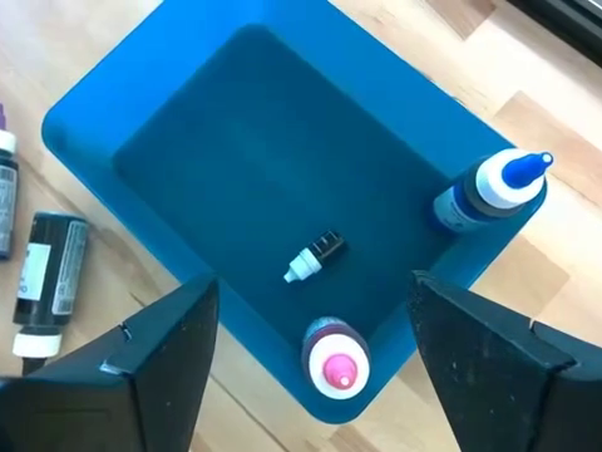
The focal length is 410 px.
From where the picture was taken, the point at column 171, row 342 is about 7.2 centimetres away.
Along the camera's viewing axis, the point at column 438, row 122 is 26.6 centimetres out.
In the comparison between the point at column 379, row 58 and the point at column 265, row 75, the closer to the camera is the point at column 379, row 58.
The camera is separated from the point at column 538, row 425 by 6.2 centimetres.
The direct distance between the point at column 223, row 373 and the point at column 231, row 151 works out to 16.1 centimetres.
